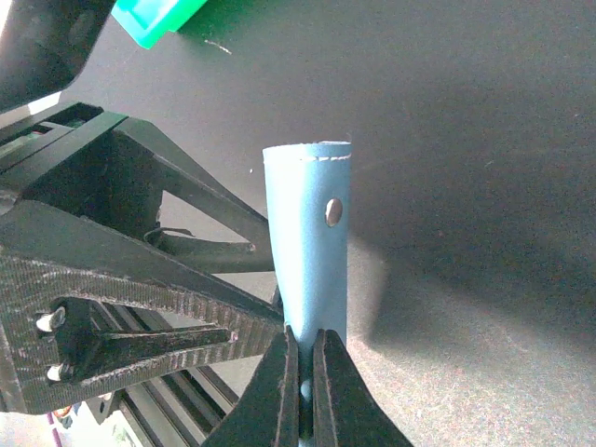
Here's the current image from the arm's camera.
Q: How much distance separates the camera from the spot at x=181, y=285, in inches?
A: 3.8 in
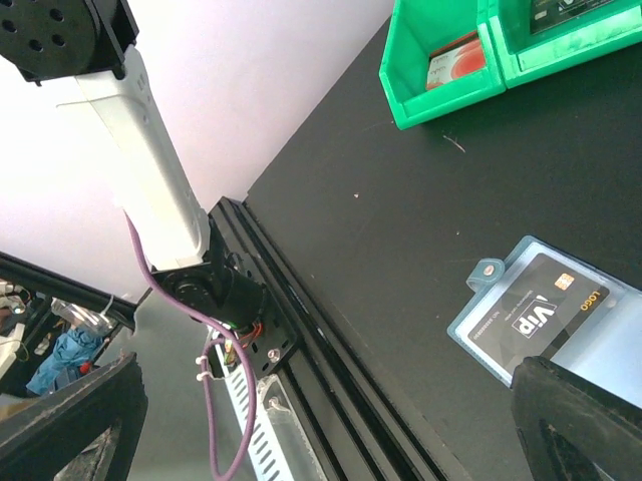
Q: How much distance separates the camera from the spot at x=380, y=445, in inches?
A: 12.4 in
